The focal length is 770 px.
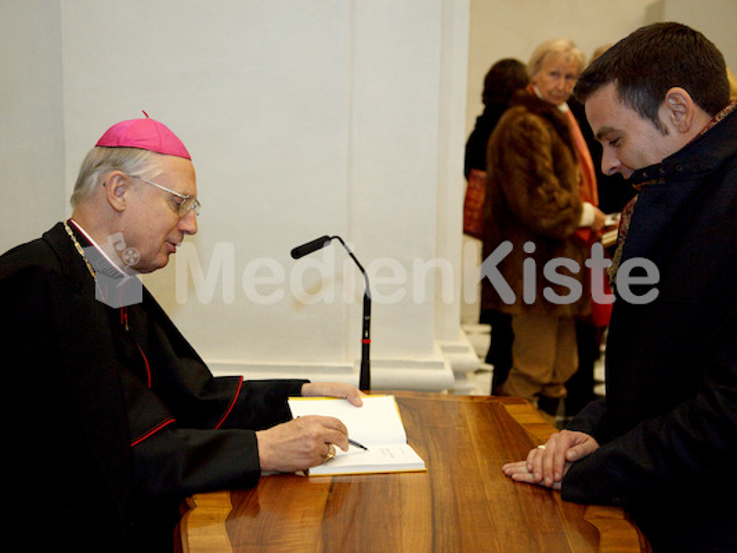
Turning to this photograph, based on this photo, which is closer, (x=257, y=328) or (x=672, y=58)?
(x=672, y=58)

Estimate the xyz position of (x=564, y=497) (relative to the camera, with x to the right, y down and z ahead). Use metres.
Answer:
(0.47, 0.52, 1.83)

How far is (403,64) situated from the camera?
3.44 meters

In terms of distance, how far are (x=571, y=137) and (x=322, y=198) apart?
1.80 meters

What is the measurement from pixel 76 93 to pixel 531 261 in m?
2.66

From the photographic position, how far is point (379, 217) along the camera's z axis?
3.52 meters

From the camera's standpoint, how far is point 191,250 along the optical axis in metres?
3.49

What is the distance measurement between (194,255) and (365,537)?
6.96 ft

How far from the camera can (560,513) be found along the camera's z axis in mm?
1764

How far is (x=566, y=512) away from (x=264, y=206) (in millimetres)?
2094

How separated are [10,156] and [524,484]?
2.78 m

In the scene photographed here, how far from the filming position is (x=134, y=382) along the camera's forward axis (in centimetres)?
205

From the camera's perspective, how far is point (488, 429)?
2363mm

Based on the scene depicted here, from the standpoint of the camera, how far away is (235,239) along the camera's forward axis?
348cm

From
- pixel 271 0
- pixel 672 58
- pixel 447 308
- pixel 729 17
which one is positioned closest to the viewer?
pixel 672 58

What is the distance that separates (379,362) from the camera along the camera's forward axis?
363 centimetres

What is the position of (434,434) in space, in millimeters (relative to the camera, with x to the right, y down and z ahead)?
(198, 472, 2305)

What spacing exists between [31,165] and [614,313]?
275 centimetres

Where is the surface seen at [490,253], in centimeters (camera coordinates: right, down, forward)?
(75, -14, 475)

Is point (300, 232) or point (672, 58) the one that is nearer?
point (672, 58)

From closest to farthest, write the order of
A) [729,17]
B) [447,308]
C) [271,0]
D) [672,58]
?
[672,58] < [271,0] < [447,308] < [729,17]

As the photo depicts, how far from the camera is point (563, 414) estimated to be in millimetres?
5253
